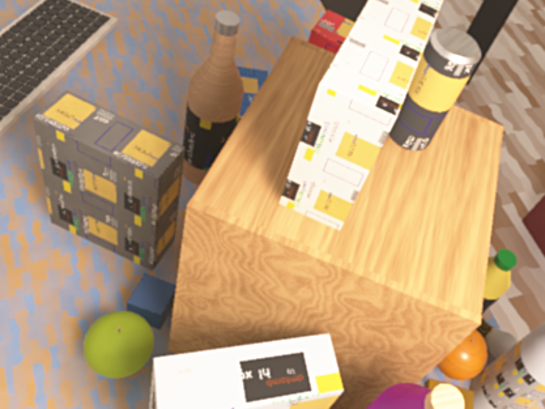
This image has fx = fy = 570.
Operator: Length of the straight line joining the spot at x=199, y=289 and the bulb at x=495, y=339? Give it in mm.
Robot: 476
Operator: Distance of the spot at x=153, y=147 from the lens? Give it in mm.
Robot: 702
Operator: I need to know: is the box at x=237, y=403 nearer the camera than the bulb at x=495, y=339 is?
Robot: Yes
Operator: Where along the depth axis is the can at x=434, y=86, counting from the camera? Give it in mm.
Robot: 541
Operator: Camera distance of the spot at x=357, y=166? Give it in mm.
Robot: 465
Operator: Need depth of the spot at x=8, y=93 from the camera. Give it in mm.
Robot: 966
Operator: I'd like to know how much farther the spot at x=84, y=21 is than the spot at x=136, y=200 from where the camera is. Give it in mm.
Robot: 371
